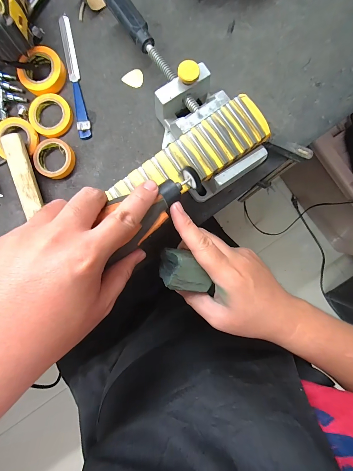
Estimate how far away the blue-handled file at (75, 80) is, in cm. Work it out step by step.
Edges: (62, 15), (87, 139)
True span ~ 17.8 cm
Apparent span = sqrt((87 - 62)**2 + (139 - 15)**2) = 126 px
Focal length ~ 230 px
Distance = focal length * true span / apparent span = 230 * 17.8 / 126 = 32.5 cm
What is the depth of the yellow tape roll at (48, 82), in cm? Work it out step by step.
Edges: (39, 45), (39, 95)
True span ~ 6.9 cm
Apparent span = 95 - 45 = 50 px
Distance = focal length * true span / apparent span = 230 * 6.9 / 50 = 31.7 cm
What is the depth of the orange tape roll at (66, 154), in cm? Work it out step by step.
Edges: (32, 159), (75, 159)
True span ~ 5.9 cm
Apparent span = 75 - 32 = 43 px
Distance = focal length * true span / apparent span = 230 * 5.9 / 43 = 31.6 cm
